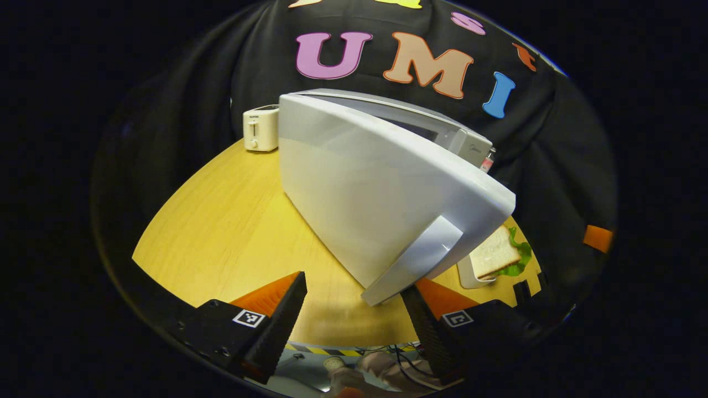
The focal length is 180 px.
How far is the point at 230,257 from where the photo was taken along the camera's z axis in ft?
0.781

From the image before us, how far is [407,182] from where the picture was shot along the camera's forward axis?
0.112m

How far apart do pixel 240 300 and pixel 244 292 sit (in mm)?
174

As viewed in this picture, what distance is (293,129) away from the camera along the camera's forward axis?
0.219 metres

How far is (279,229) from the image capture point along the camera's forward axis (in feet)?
1.031

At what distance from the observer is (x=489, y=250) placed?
0.286m

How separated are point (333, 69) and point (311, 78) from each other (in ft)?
0.331

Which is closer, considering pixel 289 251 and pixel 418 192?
pixel 418 192

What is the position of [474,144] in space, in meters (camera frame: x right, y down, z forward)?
(0.234, -0.129, 0.269)

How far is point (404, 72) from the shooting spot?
48.1 cm

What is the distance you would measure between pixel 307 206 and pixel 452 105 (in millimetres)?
723

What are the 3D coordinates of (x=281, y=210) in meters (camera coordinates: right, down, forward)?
(-0.156, 0.020, 0.354)

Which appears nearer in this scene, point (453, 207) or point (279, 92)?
point (453, 207)

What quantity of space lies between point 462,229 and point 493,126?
33.46 inches

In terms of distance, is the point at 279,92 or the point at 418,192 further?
the point at 279,92

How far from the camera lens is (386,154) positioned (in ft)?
0.382

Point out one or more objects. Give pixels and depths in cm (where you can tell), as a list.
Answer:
- toaster (261, 128): 46.1 cm
- door (381, 193)

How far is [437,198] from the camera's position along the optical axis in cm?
9.8
